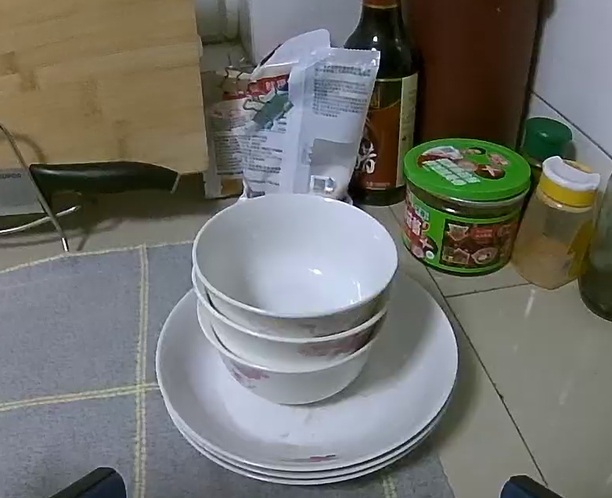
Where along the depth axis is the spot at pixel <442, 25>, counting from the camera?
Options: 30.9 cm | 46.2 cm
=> 46.2 cm
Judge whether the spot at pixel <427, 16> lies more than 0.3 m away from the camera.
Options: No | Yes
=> Yes
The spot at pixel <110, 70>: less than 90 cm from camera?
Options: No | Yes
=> Yes
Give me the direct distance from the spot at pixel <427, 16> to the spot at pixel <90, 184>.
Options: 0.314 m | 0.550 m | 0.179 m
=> 0.314 m
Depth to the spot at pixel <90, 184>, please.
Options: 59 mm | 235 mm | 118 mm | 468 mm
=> 468 mm
